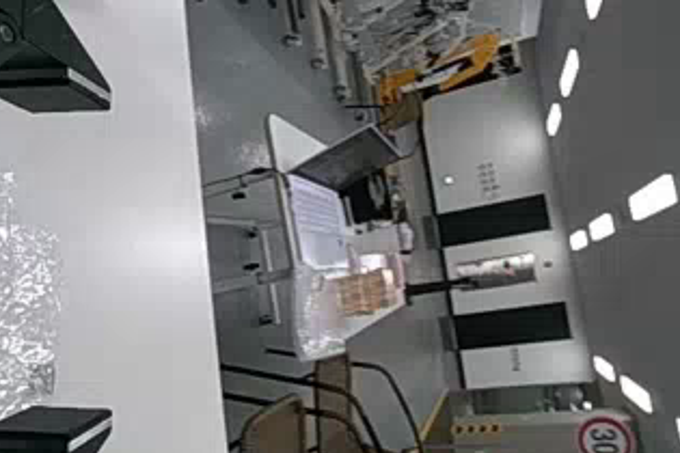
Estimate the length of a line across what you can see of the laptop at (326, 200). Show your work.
Real size ≈ 32.9 cm
Edges: (300, 253), (364, 128)
Size in pixels = √((364 - 300)² + (253 - 128)²) = 140 px
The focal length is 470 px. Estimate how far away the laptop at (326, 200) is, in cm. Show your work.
Depth = focal length · real size / size in pixels = 470 · 32.9 / 140 = 110.5 cm
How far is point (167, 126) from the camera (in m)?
0.556
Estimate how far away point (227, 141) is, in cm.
244.2
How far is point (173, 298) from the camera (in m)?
0.515
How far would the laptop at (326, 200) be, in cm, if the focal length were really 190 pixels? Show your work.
Depth = focal length · real size / size in pixels = 190 · 32.9 / 140 = 44.6 cm
